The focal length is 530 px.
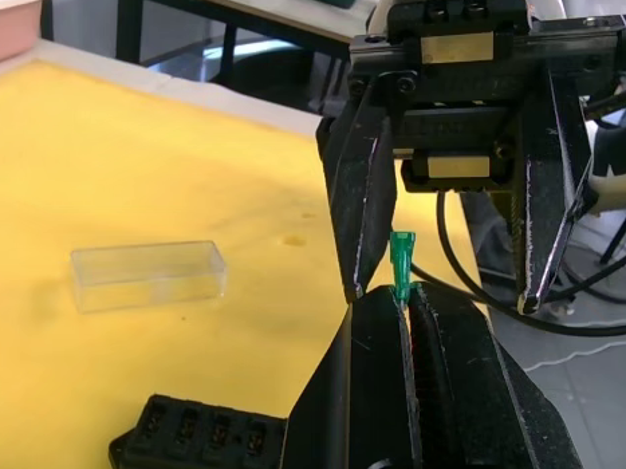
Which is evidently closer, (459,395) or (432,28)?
(459,395)

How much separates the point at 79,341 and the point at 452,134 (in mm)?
242

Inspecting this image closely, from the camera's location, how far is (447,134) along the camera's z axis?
16.0 cm

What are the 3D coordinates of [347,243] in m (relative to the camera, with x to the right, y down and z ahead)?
(0.008, 0.002, 0.120)

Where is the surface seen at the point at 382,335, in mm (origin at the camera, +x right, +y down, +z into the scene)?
(10, 14, 74)

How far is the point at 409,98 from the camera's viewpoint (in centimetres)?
15.4

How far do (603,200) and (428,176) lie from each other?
169 mm

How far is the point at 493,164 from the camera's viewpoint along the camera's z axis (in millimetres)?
162

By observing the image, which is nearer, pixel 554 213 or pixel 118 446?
pixel 554 213

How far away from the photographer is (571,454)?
0.058m

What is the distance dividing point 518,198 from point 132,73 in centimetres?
68.0

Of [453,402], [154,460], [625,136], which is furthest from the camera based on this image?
[625,136]

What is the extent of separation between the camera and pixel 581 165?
11.9 centimetres

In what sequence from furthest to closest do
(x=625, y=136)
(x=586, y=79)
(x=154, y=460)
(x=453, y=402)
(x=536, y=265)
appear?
(x=625, y=136)
(x=154, y=460)
(x=586, y=79)
(x=536, y=265)
(x=453, y=402)

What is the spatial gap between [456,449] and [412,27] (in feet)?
0.394

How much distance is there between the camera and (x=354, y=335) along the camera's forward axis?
7.4 centimetres

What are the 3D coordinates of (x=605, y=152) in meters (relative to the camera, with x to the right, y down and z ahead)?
(0.164, -0.047, 0.286)

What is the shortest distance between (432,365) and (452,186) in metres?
0.116

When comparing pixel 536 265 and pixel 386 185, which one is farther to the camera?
pixel 386 185

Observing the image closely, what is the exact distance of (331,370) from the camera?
2.73 inches

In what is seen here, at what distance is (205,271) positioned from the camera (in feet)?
1.165

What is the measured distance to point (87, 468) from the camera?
24.2 cm

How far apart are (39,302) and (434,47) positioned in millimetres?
280
